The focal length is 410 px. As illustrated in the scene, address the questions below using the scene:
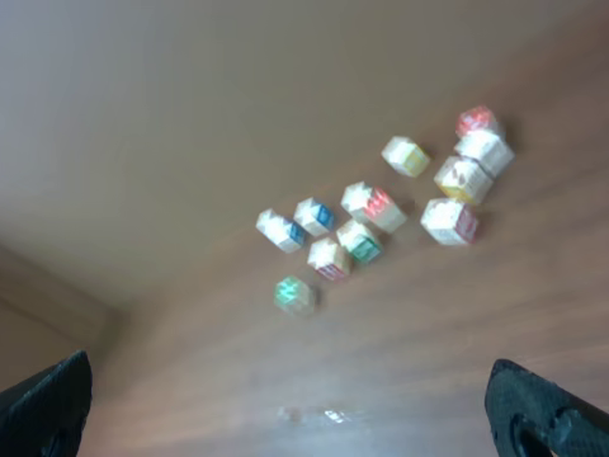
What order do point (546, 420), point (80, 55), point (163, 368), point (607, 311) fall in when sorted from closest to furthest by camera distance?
point (546, 420), point (607, 311), point (80, 55), point (163, 368)

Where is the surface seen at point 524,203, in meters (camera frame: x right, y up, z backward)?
(0.193, 0.022, -0.367)

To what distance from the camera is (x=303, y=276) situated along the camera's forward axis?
0.551 m

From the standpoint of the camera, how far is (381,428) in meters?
0.336

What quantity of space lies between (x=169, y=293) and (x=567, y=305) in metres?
0.766

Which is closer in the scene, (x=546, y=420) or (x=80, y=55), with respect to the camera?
(x=546, y=420)

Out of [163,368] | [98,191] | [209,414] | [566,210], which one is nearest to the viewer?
[566,210]

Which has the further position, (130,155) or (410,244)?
(130,155)

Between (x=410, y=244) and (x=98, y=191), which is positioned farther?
(x=98, y=191)

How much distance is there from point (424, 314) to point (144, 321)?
2.314 feet

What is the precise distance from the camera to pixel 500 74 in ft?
1.659

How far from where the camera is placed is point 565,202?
340mm

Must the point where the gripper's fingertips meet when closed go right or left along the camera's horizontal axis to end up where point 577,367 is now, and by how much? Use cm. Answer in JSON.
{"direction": "right", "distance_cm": 17.7}

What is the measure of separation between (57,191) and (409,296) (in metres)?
0.706

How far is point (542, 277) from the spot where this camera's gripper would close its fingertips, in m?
0.287

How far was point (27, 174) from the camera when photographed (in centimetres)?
75.4

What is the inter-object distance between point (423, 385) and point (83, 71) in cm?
60.8

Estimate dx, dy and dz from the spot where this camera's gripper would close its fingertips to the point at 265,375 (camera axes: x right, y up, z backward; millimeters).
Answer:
(-42, -138, -388)

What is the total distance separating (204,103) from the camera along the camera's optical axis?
0.605 metres

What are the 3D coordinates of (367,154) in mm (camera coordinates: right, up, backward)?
(94, 112, -624)

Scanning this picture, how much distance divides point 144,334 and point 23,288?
1.143ft

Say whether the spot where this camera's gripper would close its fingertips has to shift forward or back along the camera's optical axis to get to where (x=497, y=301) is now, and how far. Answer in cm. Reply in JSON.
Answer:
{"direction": "forward", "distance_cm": 23.6}

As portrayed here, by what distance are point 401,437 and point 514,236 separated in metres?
0.189

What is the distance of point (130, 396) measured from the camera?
71.5 cm

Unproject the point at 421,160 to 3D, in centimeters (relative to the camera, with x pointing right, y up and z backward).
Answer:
(14.1, 8.2, -50.1)

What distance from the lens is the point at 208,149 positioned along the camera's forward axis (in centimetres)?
66.5

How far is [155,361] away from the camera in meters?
0.728
